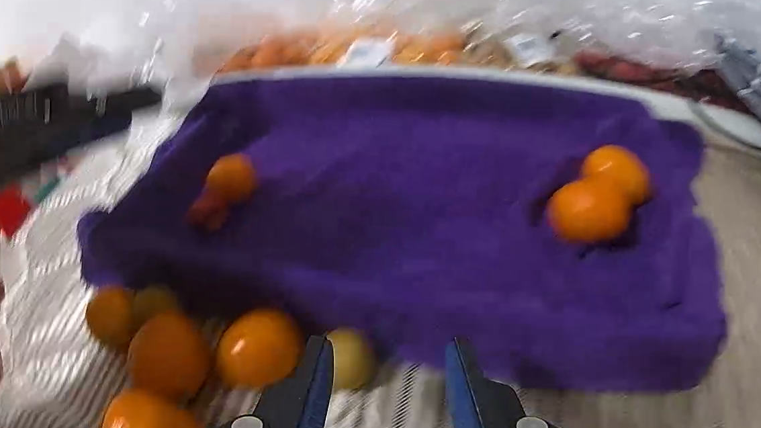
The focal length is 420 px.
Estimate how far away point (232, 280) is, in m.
0.18
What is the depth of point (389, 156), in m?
0.28
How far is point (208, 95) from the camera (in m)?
0.29
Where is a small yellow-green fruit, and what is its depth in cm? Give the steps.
Position in the image: (352, 355)
Edges: (348, 327), (356, 388)
Span in the image = sqrt((356 - 348)**2 + (388 - 327)**2) = 62 px
True span ~ 2.5 cm
Distance = focal length * true span / span in the image = 420 * 2.5 / 62 = 16.9 cm
